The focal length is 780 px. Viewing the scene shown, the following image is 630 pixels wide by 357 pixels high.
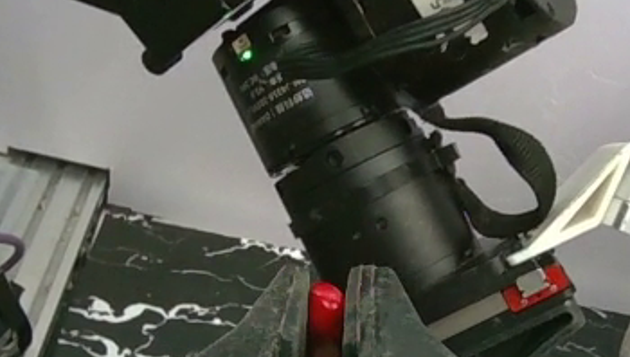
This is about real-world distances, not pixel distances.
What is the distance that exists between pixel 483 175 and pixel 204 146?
0.271 m

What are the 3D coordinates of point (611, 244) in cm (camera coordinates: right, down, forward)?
(31.5, 7.0, 80.5)

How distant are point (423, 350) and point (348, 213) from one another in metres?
0.161

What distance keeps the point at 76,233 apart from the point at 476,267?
542 mm

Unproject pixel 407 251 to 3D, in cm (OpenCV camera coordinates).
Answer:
(3.1, 2.4, 25.4)

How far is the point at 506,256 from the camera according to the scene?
0.242m

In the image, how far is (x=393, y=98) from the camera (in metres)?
0.262

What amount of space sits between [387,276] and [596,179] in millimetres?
130

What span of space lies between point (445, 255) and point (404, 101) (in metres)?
0.053

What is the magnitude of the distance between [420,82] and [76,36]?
509 mm

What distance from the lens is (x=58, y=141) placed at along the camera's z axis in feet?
2.505

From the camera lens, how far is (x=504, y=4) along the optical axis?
218 mm

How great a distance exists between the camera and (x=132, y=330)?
0.647 meters

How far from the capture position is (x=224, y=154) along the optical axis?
76.2cm

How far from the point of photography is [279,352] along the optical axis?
0.099 m

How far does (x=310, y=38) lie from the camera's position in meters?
0.256

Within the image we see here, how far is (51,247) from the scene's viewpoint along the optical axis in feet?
2.285

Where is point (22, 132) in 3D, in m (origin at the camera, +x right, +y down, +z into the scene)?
(-0.274, -0.043, 0.760)
